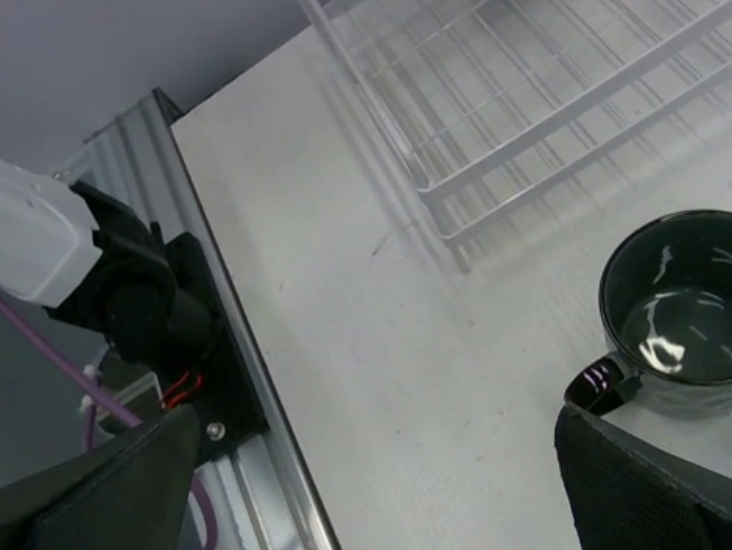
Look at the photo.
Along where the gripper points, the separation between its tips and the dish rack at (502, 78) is 14.8 inches.
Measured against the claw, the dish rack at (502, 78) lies right.
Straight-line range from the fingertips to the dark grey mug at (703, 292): 11.1 inches.
